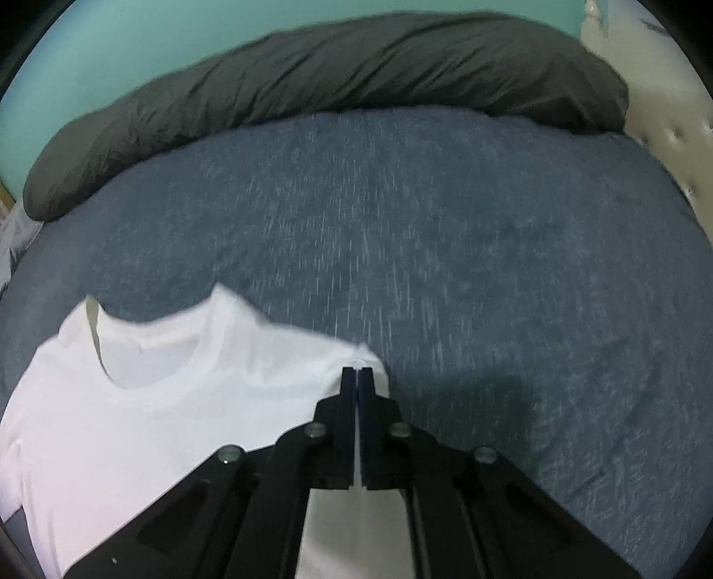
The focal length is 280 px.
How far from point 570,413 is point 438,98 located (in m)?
0.492

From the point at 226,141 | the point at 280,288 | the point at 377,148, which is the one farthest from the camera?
the point at 226,141

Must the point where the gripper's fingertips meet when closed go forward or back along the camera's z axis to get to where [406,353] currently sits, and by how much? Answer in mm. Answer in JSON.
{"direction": "forward", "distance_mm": 32}

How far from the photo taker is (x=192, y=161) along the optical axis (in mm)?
355

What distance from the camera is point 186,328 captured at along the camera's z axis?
0.563 ft

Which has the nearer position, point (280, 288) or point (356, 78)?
point (280, 288)

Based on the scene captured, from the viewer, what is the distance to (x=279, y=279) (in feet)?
0.664

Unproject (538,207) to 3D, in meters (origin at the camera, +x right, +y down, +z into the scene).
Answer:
(0.188, -0.102, 0.223)

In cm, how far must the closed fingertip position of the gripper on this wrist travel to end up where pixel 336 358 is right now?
3.1

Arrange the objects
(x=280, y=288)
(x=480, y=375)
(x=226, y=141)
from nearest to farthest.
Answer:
1. (x=480, y=375)
2. (x=280, y=288)
3. (x=226, y=141)

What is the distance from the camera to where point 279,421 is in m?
0.136

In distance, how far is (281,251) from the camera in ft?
0.718

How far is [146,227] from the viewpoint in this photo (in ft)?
0.890

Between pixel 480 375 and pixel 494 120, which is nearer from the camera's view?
pixel 480 375

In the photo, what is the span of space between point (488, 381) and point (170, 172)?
51.7 cm

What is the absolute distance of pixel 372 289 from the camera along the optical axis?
18.8 cm

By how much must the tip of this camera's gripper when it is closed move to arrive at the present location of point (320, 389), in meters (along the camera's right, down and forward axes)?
(-0.020, 0.009, 0.016)

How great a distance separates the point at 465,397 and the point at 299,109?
1.611ft

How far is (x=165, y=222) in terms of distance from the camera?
0.889 feet

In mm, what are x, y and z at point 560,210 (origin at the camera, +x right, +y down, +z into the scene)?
(217, -101, 218)

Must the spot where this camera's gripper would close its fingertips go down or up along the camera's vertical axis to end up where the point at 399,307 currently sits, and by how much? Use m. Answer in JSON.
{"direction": "up", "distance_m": 0.035}

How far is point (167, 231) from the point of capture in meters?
0.260

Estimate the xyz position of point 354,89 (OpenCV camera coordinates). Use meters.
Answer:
(-0.001, -0.362, 0.354)

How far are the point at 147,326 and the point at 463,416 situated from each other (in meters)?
0.237

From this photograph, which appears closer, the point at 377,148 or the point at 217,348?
the point at 217,348

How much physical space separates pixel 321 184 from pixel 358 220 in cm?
7.8
